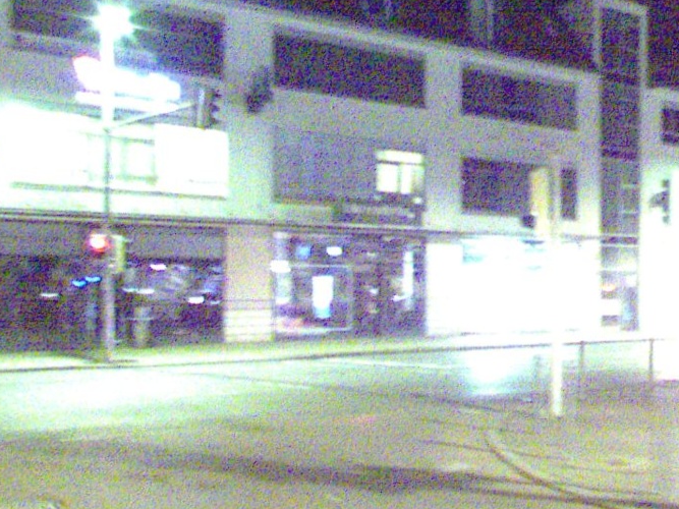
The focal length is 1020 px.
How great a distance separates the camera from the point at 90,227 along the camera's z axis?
29.2m

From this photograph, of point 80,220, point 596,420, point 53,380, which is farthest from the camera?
point 80,220

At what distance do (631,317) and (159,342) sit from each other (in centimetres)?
2141

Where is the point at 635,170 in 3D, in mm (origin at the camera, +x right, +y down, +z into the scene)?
(12679, -3515, 42191)

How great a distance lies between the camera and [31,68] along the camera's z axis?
28.6 meters

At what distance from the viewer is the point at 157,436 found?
1248 cm

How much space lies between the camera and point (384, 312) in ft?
113

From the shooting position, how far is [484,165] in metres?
37.4

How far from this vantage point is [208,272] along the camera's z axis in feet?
113

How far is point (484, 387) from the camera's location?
1863 centimetres

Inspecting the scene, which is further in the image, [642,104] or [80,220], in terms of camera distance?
[642,104]

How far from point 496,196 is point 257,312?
10.8m

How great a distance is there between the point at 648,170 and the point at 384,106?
45.4 ft

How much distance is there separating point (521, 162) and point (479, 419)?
2579cm

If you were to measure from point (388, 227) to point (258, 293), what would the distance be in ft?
15.2

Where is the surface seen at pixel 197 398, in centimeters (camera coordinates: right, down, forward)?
(-222, 227, 1696)

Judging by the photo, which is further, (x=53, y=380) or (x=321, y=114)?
(x=321, y=114)

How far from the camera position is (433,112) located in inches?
1415

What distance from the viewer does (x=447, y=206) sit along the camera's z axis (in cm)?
3616

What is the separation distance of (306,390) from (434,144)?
1924cm

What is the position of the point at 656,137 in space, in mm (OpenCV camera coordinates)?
(13685, -4917, 42595)

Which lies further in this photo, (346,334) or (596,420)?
(346,334)

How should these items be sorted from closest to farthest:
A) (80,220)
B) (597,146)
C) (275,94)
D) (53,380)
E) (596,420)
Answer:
(596,420) → (53,380) → (80,220) → (275,94) → (597,146)
